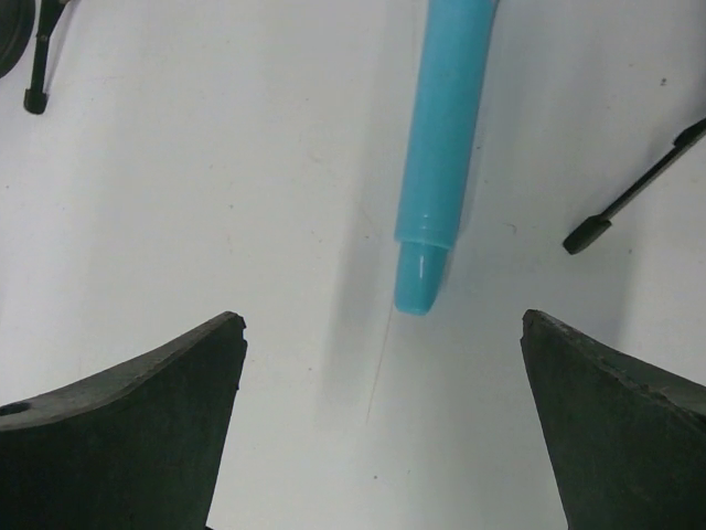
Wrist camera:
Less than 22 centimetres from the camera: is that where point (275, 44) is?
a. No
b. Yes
a
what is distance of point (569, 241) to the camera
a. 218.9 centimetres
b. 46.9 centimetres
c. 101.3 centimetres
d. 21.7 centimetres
d
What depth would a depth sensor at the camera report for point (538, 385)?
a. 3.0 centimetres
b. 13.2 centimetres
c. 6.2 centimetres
b
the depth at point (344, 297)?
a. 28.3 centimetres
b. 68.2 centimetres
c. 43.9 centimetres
a
